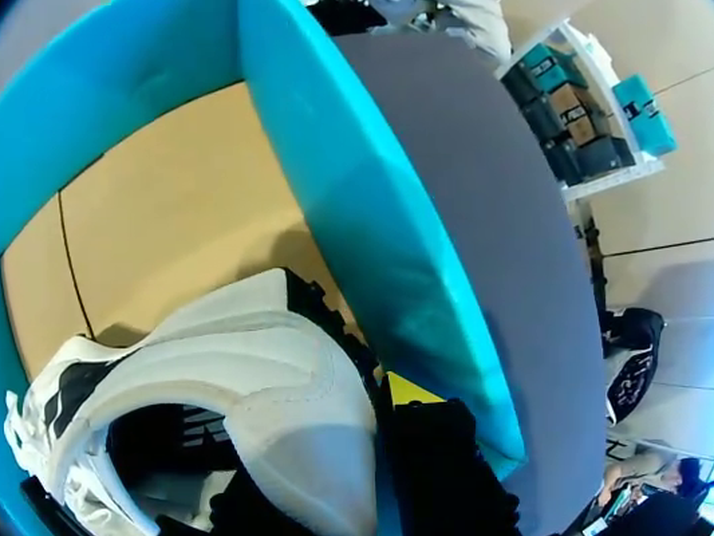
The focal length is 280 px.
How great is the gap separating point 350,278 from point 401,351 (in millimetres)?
52

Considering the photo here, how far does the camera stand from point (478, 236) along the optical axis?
0.822 feet

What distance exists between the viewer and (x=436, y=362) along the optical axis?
0.356 feet

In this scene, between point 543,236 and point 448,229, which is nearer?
point 448,229

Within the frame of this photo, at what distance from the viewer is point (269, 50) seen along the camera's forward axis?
11.0 cm

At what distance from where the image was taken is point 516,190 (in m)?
0.272

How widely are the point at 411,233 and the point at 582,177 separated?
4.565ft

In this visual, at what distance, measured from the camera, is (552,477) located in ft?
0.862

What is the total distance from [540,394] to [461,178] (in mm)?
264

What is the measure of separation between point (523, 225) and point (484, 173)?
0.236 feet

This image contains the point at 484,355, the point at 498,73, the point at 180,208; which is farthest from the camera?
the point at 498,73

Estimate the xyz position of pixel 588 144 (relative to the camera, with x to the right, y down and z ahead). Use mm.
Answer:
(1028, -560, 849)

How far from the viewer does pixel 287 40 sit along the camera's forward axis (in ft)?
0.290

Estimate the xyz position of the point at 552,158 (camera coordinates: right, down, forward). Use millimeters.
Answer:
(962, -546, 1075)

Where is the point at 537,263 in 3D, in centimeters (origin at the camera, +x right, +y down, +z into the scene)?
(20.2, -0.6, 26.9)

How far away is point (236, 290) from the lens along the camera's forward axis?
0.121m

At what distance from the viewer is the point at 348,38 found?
0.792 ft

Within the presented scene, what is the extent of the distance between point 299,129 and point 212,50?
124 mm

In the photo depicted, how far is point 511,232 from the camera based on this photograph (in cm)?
26.2

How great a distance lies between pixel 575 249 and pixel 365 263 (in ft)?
1.086

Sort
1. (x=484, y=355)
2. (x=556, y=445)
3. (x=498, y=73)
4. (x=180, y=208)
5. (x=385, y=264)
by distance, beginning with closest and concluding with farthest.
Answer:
1. (x=484, y=355)
2. (x=385, y=264)
3. (x=180, y=208)
4. (x=556, y=445)
5. (x=498, y=73)

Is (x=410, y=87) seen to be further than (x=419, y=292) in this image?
Yes

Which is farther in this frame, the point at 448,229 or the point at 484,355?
the point at 448,229
